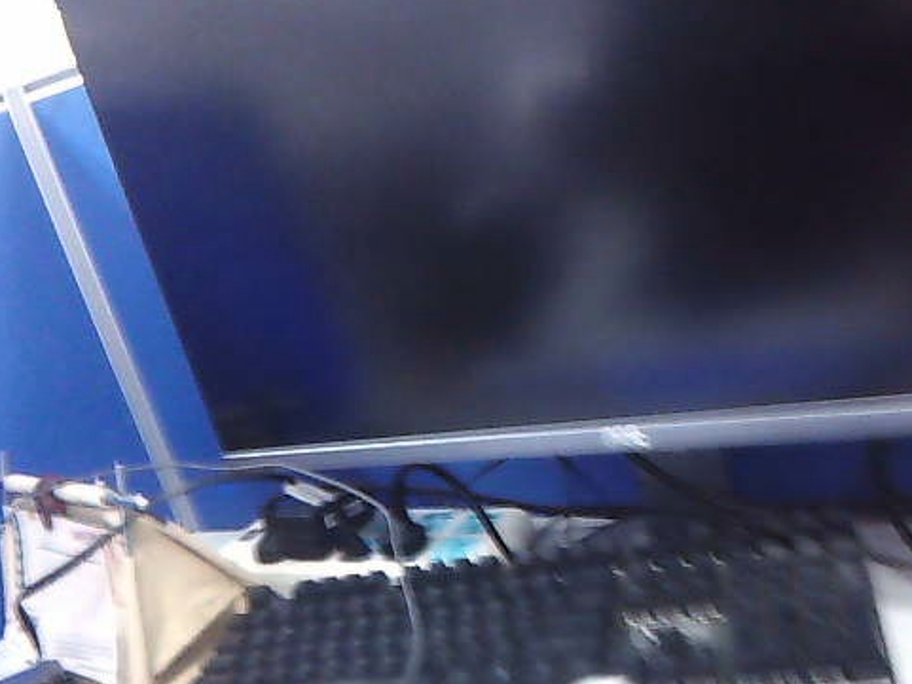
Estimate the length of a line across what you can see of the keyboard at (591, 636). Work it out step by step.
Actual span ~ 41.3 cm
Opposite edges: (209, 662), (877, 617)
Span in the image = sqrt((877 - 209)**2 + (662 - 617)**2) = 670 px
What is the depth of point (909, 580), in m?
0.543
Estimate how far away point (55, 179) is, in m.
0.790
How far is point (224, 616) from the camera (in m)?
0.633
